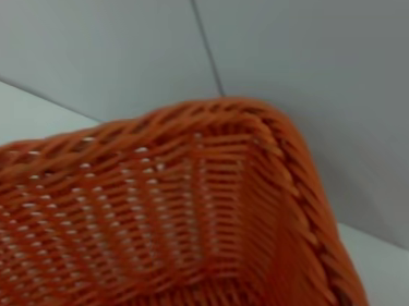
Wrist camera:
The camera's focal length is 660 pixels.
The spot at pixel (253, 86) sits 304 millimeters from the camera.
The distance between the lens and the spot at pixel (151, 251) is 338 millimeters.
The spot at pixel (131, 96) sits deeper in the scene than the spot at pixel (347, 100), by 125 millimeters.
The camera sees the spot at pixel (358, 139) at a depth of 282 millimeters.
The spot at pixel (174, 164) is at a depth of 303 millimeters.
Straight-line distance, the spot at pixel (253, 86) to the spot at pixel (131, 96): 111 millimeters.
